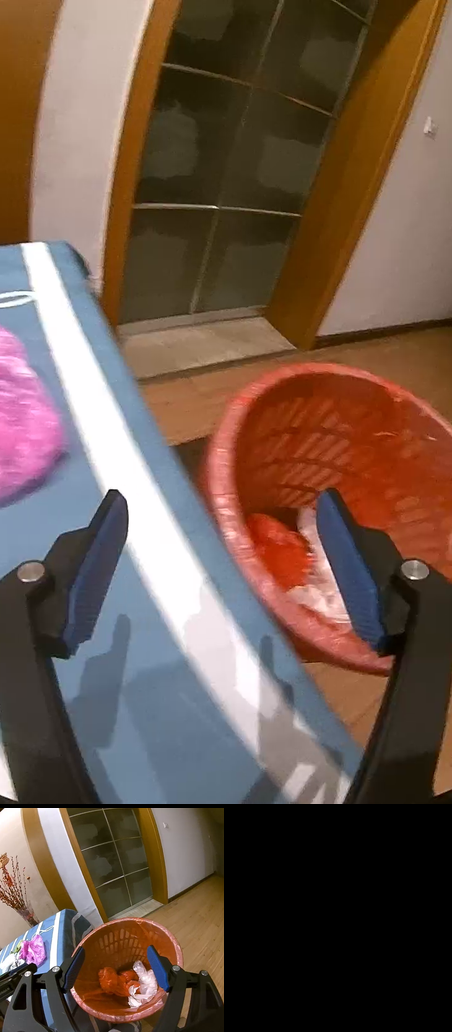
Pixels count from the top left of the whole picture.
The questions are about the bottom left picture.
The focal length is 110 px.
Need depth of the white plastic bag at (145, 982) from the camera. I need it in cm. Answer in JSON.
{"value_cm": 31.4}
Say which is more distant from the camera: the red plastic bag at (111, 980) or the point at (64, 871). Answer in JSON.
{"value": "point at (64, 871)"}
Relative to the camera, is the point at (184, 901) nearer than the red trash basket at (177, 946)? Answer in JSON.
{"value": false}
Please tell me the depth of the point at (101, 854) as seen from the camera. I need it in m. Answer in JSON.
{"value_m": 1.099}
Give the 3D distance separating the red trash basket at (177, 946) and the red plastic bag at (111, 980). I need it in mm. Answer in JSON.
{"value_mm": 198}
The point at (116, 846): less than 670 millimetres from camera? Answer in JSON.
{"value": false}
